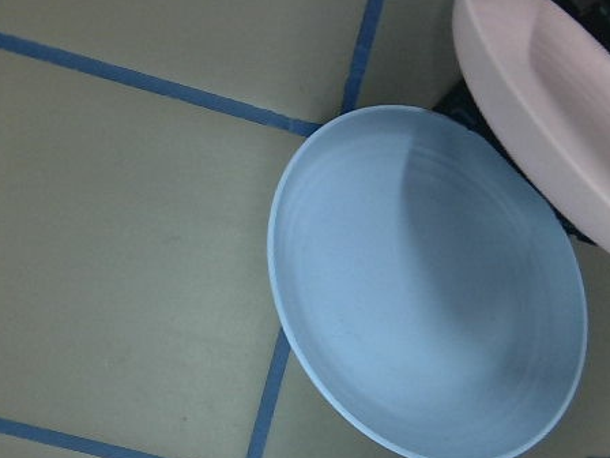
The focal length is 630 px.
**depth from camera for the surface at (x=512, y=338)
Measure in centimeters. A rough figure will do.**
37 centimeters

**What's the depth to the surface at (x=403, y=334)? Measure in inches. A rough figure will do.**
14 inches

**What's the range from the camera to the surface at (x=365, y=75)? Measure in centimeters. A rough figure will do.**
40 centimeters

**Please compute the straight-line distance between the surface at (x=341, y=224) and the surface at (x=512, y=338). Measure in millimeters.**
124 millimeters

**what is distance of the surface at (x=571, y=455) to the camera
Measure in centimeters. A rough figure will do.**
42 centimeters

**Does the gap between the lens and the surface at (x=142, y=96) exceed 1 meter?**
no

